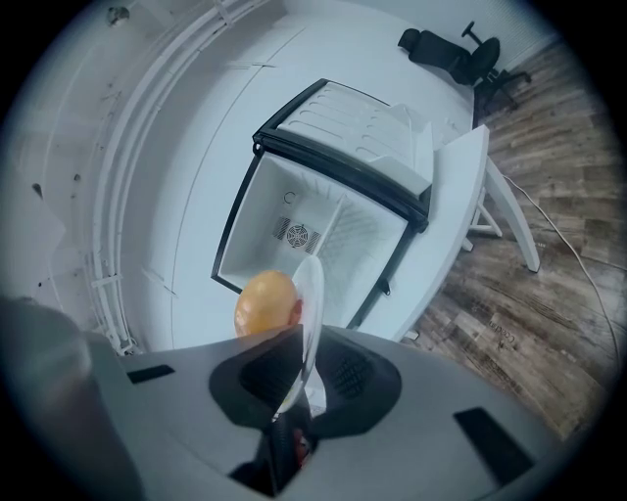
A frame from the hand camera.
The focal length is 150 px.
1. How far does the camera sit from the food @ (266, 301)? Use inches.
I'd estimate 5.4 in.
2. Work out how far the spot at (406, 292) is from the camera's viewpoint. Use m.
That's 0.301 m.
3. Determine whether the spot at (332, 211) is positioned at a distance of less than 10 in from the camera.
No
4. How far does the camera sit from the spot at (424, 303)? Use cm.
Looks like 24.8 cm.
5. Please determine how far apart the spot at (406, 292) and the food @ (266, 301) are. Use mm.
Best guess: 315 mm.
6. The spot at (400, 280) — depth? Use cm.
33.9 cm, roughly.
